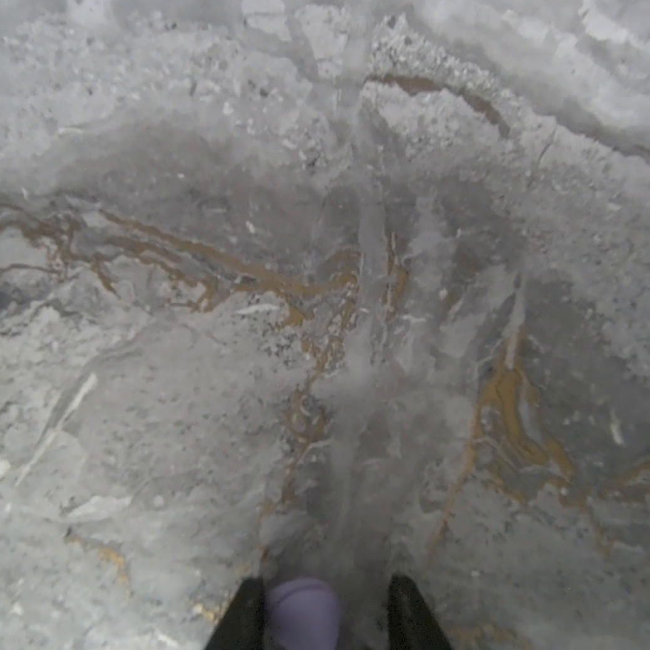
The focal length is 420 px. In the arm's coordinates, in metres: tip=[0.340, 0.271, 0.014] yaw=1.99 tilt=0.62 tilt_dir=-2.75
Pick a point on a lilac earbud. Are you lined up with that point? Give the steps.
Lilac earbud: pixel (302, 602)
Where the gripper would land if lowered vertically: (334, 603)
Error right in the image ≈ -0.007 m
Error up in the image ≈ 0.001 m
Image right, in the arm's axes = (cos(yaw), sin(yaw)) = (cos(1.99), sin(1.99)) = (-0.407, 0.913)
Image up, in the arm's axes = (-sin(yaw), cos(yaw)) = (-0.913, -0.407)
Move = error right × image right + error up × image up = -0.007 × (-0.407, 0.913) + 0.001 × (-0.913, -0.407) = (0.002, -0.007) m
Goal = tip + move = (0.340, 0.271) + (0.002, -0.007) = (0.342, 0.264) m
Distance to move = √(0.002² + (-0.007)²) = 0.007 m
Lined up (within 0.02 m)? 0.007 < 0.02, so yes
